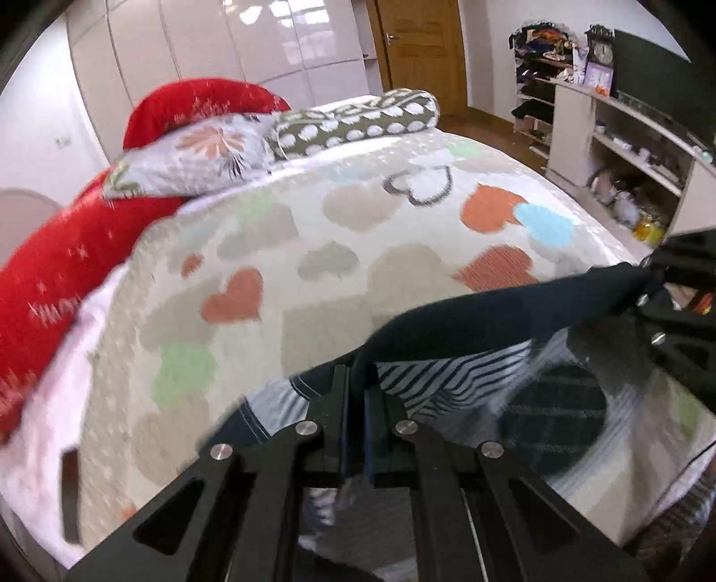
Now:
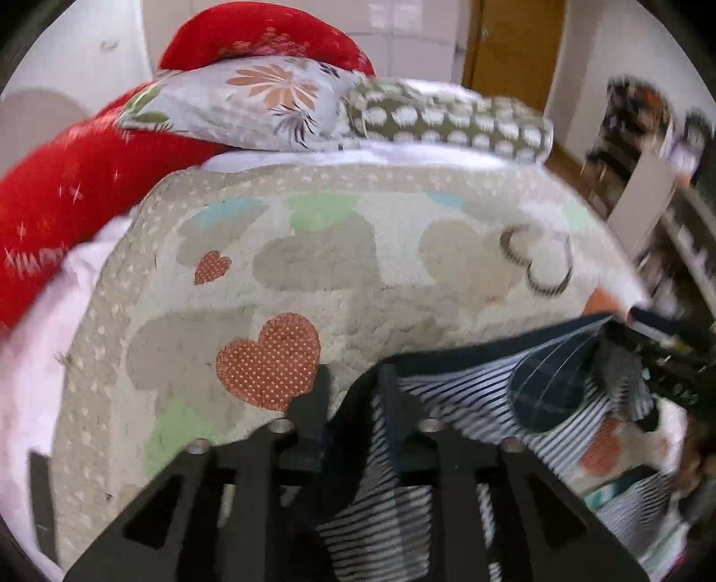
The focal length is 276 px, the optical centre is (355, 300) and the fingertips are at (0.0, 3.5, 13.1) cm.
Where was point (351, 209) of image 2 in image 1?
[275, 202]
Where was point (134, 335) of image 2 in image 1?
[144, 322]
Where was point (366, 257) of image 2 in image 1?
[287, 224]
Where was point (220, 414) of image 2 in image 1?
[203, 338]
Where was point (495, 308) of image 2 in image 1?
[383, 223]
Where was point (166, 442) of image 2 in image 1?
[169, 370]
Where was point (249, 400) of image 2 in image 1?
[221, 321]
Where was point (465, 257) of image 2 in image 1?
[358, 203]
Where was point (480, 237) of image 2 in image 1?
[369, 188]
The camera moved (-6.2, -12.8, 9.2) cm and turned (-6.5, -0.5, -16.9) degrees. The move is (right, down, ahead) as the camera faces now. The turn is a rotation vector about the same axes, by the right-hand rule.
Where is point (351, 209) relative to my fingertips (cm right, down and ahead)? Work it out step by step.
In image 1: (275, 202)
Lens distortion: too large to triangulate
Depth by eye ~ 30.4 cm
Right of the camera ~ -0.5 cm
Down from the camera ~ -10.4 cm
Offset = (right, down, depth) - fingertips = (-0.5, -10.4, 30.4) - (0.0, 3.5, 13.1) = (-0.5, -13.9, 17.3) cm
Would the fingertips close on that exact spot? no
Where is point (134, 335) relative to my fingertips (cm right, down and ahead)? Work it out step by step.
In image 1: (144, 322)
Lens distortion: too large to triangulate
Depth by eye ~ 21.5 cm
Right of the camera ~ -22.8 cm
Down from the camera ~ 3.6 cm
Offset = (right, down, depth) - fingertips = (-22.8, 3.6, 21.5) - (0.0, 3.5, 13.1) = (-22.8, 0.1, 8.4) cm
Would the fingertips close on that exact spot? no
